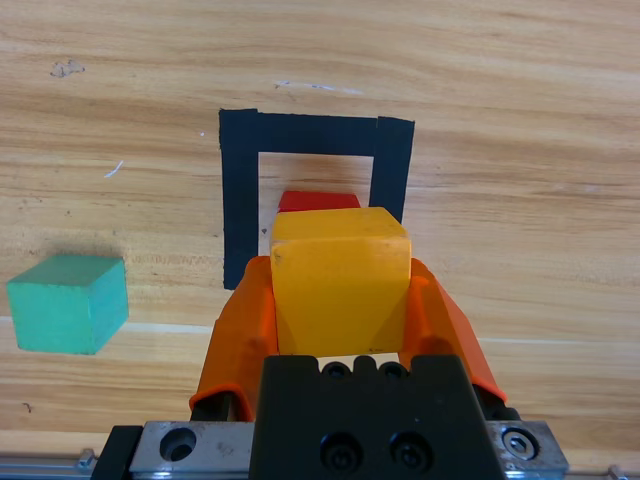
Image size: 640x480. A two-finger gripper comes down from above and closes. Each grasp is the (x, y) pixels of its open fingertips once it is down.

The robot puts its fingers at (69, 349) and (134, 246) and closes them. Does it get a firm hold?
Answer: Yes

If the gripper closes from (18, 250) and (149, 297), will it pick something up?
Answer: Yes

